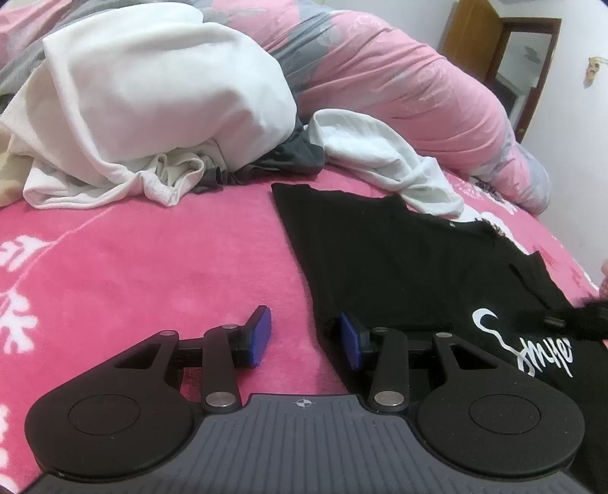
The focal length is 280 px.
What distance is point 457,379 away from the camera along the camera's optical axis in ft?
0.216

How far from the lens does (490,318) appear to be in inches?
8.58

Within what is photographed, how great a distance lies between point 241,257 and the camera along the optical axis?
0.194 metres

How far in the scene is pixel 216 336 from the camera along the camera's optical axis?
0.320ft

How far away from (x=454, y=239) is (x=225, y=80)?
31.8 cm

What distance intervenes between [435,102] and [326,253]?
0.502 metres

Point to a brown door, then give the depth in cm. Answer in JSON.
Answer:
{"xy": [475, 38], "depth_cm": 157.8}

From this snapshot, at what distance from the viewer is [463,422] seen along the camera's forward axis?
0.162 ft

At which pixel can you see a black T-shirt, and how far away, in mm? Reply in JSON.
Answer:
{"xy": [399, 266], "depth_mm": 214}

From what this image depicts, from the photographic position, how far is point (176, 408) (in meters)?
0.056

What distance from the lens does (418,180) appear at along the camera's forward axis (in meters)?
0.390

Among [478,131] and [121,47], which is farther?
[478,131]

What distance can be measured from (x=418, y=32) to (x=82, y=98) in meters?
2.563

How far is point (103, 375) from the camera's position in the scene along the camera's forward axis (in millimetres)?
61

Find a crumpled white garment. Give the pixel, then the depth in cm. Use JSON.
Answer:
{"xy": [388, 160], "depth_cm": 37.7}

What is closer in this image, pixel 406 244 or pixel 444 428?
pixel 444 428

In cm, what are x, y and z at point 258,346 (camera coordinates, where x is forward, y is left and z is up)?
(11.0, 1.9, -3.9)

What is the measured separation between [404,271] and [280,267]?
9.6cm

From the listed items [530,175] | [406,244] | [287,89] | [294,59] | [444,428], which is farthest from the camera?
[530,175]

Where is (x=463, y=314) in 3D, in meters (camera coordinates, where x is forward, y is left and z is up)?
(0.212, -0.135, -0.054)
